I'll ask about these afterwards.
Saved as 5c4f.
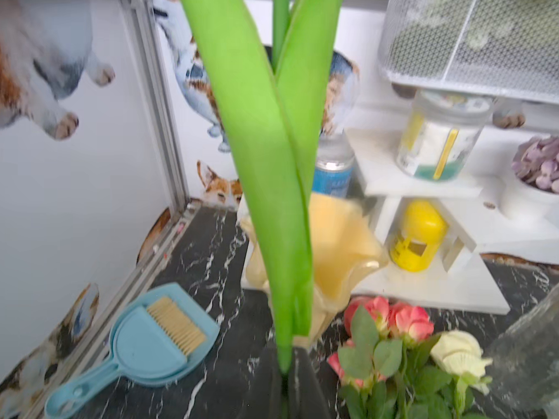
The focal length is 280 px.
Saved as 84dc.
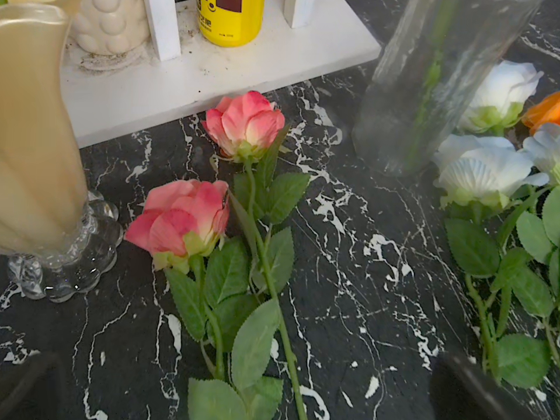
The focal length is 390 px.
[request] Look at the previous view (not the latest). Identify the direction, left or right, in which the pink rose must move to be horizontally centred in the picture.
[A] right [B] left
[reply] [B] left
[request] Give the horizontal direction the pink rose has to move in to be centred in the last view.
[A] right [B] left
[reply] [A] right
